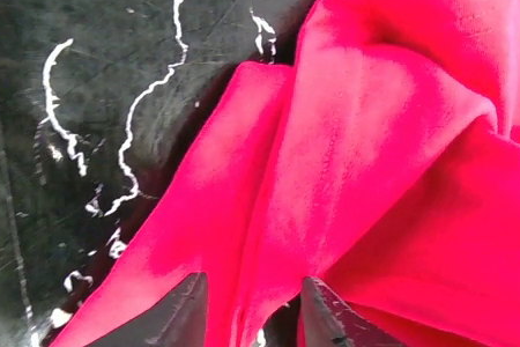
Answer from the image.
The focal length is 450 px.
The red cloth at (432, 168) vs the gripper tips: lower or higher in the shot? In the shot, the red cloth at (432, 168) appears higher than the gripper tips.
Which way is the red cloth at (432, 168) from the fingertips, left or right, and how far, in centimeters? 7.1 centimeters to the right, more or less.
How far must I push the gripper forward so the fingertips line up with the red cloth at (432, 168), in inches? Close to 2.2 inches.
